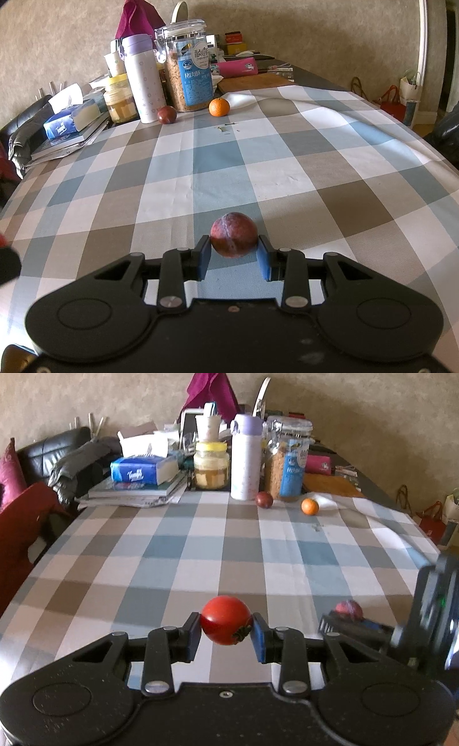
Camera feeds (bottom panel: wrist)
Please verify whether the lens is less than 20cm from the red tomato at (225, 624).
yes
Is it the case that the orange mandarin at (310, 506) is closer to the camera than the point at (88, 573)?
no
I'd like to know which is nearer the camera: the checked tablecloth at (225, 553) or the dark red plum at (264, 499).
the checked tablecloth
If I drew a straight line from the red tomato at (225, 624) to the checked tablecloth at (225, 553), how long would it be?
about 24.5cm
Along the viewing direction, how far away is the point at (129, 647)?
about 8.9cm
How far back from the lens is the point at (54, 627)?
about 24.0cm
